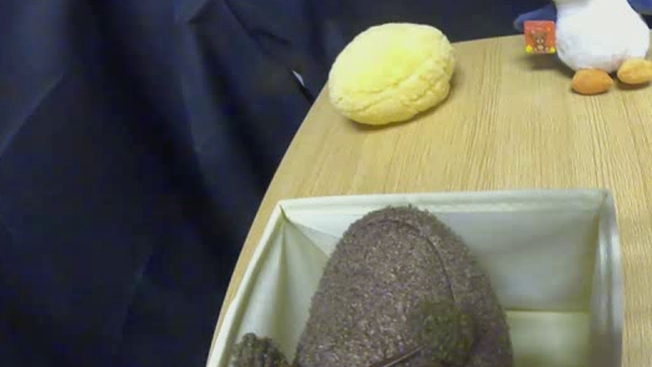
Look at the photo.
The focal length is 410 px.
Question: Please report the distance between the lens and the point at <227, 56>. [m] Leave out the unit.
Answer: 0.891

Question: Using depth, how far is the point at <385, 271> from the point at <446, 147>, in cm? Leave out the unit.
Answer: 34.4

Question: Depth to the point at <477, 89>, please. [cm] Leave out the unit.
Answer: 50.7

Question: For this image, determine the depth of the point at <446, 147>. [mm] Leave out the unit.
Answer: 459

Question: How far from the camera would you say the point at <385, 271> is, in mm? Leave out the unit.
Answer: 147

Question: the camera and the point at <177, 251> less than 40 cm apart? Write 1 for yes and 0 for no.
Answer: 0

